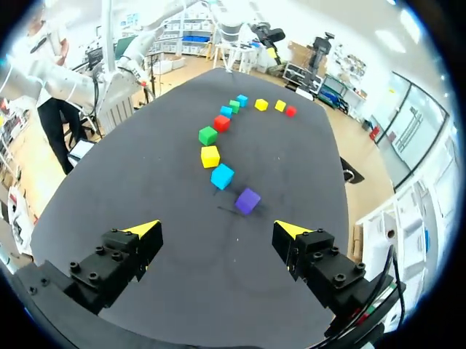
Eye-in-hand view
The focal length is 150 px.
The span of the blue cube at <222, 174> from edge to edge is 4 cm.
